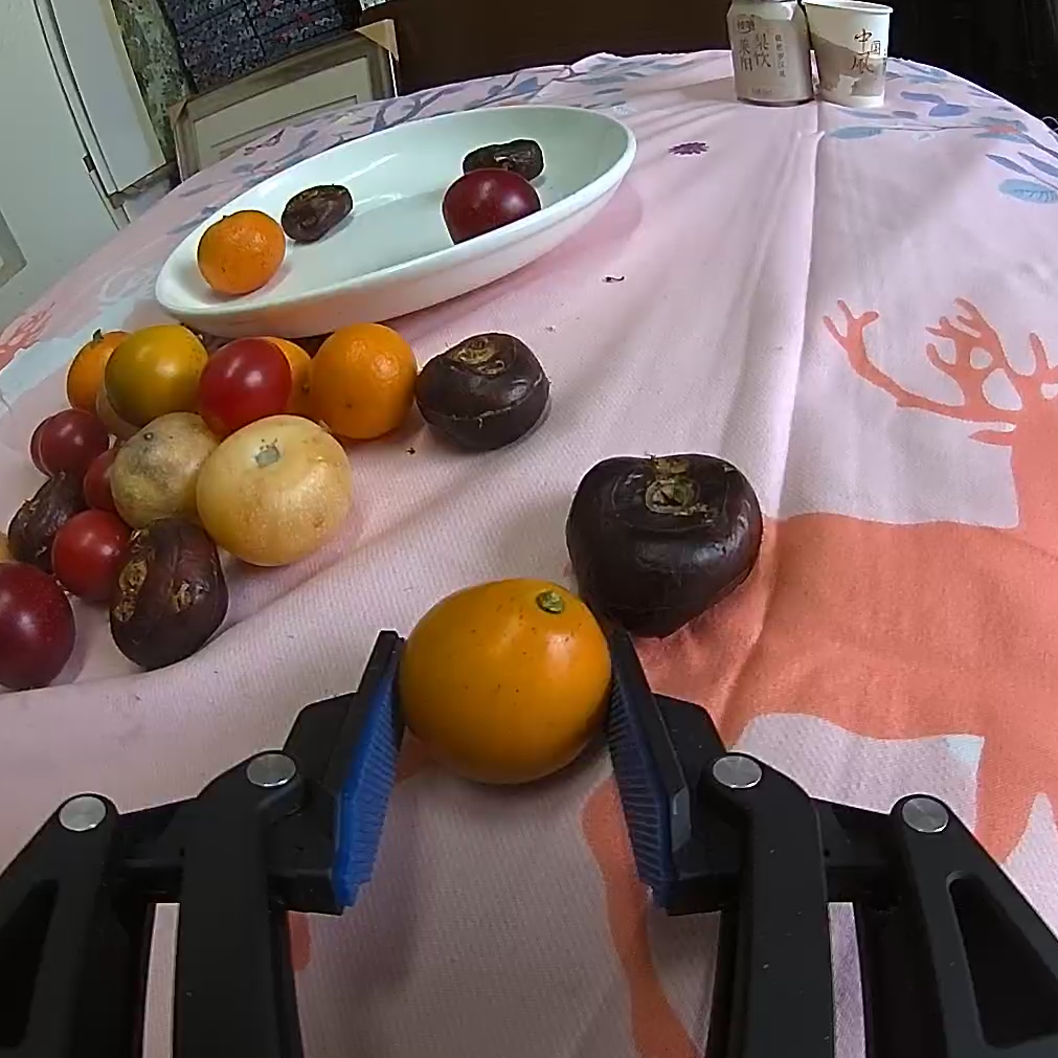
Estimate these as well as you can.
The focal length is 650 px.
Q1. Would it be incorrect to say the red plum sits farther from the lens than the dark brown fruit located at (667, 538)?
A1. No.

Q2. A pointer held at the dark brown fruit located at (667, 538) should indicate the mandarin located at (240, 250). Which way in the image does it aim horizontally, left or right?
A2. Left.

Q3. At a constant speed, which of the red plum or the dark brown fruit located at (667, 538) would the camera reach sooner if heading straight for it?
A3. The dark brown fruit.

Q4. Measuring how far the paper cup is from the mandarin located at (240, 250), with the tape's end hooked on the paper cup, which way does the tape run across the photo: right or left?
A4. Left.

Q5. If the dark brown fruit located at (667, 538) were nudged slightly leftward in the image, would it get farther sideways from the red plum?
A5. No.

Q6. If the image is cropped to the columns between its right edge and the red plum's center, is the paper cup's center inside the crop?
A6. Yes.

